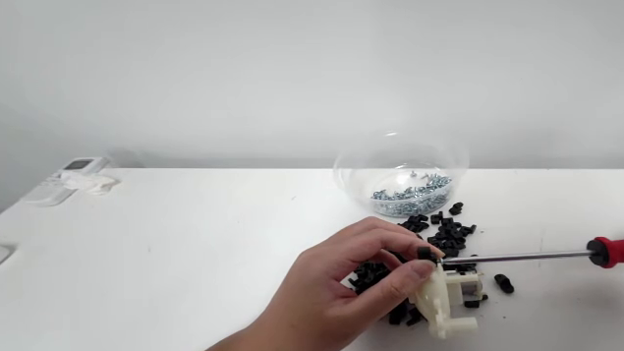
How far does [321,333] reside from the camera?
0.576 ft

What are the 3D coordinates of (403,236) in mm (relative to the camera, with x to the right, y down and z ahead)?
(60, 54, 197)

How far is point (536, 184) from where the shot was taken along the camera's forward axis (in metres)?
0.286

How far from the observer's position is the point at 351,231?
214 mm

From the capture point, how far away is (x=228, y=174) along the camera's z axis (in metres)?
0.493

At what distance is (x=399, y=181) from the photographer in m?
0.359

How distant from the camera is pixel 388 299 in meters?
0.170

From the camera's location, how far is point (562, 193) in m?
0.263

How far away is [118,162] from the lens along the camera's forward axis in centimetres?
74.8

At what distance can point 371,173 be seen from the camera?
392 mm
